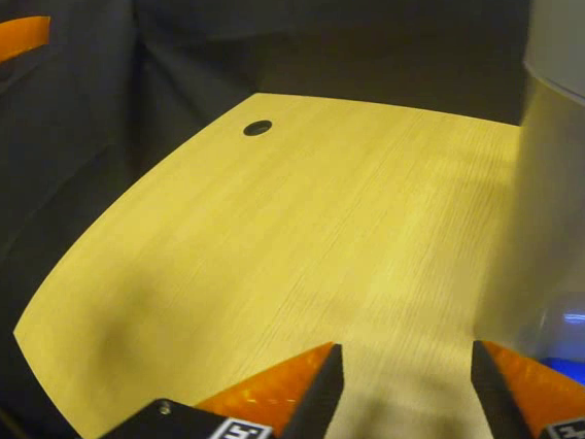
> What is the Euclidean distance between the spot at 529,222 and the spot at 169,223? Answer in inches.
16.0
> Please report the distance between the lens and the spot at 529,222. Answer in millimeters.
121
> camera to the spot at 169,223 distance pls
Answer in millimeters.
429
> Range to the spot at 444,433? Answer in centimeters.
17.3
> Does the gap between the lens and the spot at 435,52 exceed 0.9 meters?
no
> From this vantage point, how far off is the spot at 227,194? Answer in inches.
17.2
